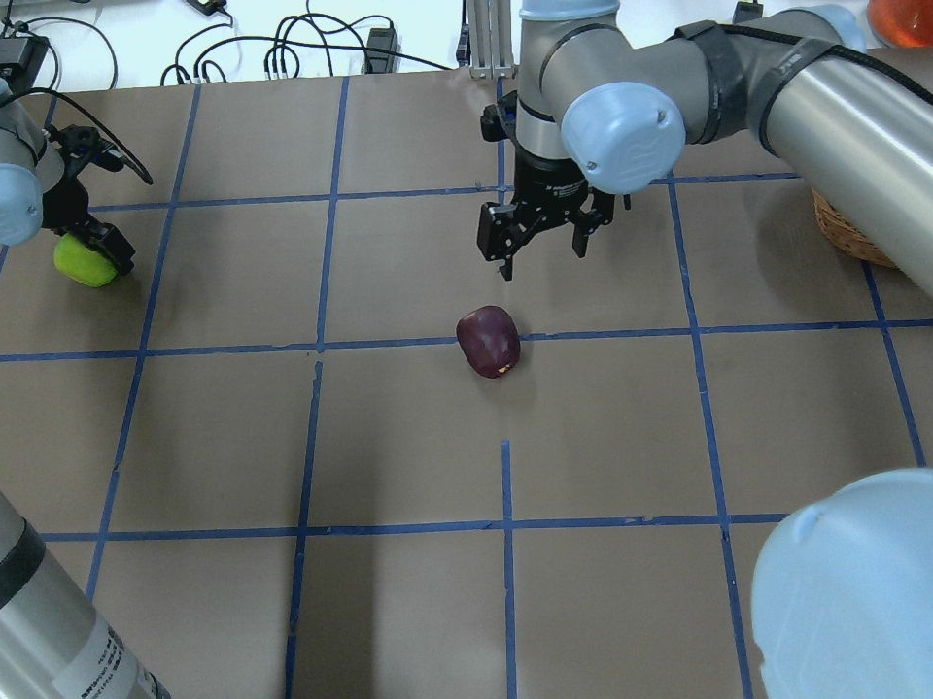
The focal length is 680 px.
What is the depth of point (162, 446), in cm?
84.9
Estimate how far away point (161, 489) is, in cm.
82.9
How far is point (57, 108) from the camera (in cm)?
109.9
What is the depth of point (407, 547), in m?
0.78
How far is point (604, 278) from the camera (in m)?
0.91
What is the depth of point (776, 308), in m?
0.88
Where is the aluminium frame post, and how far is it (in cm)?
(489, 21), 97.5 cm
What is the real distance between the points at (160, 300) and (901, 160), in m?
0.89
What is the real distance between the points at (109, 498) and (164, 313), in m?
0.25
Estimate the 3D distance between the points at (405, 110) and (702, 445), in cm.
66.4
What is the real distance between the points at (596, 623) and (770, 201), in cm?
61.2
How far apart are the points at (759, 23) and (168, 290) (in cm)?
80.1
